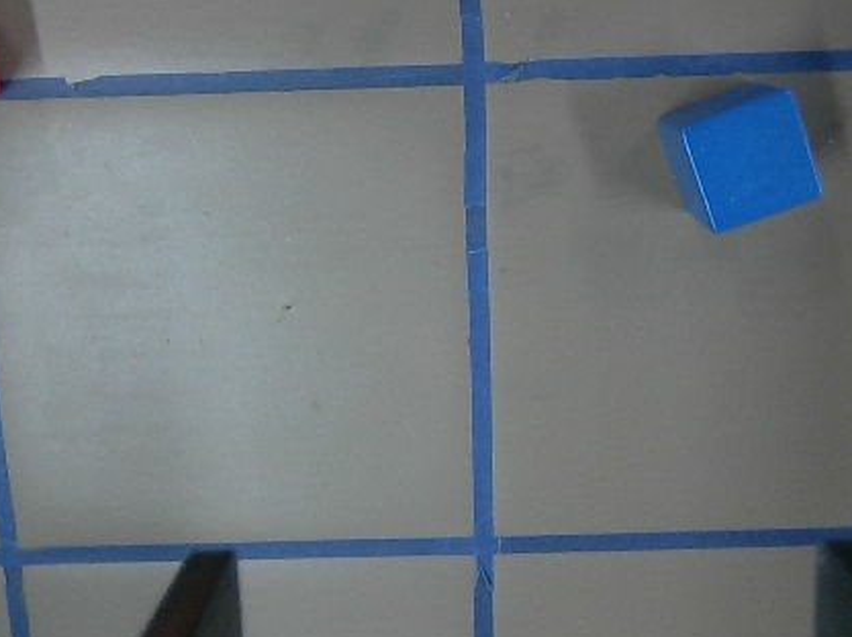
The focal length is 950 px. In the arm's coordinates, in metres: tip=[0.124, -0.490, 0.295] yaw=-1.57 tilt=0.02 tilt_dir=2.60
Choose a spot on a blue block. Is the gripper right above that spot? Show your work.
Blue block: pixel (740, 154)
Going straight down, the gripper lands at: (484, 263)
Error right in the image ≈ 0.107 m
Error up in the image ≈ 0.054 m
Image right, in the arm's axes = (cos(yaw), sin(yaw)) = (cos(-1.57), sin(-1.57)) = (0.001, -1.000)
Image up, in the arm's axes = (-sin(yaw), cos(yaw)) = (1.000, 0.001)
Move = error right × image right + error up × image up = 0.107 × (0.001, -1.000) + 0.054 × (1.000, 0.001) = (0.054, -0.107) m
Target = tip + move = (0.124, -0.490) + (0.054, -0.107) = (0.178, -0.597) m
Length of the move = √(0.054² + (-0.107)²) = 0.120 m
Lined up (within 0.02 m)? 0.120 ≥ 0.02, so no
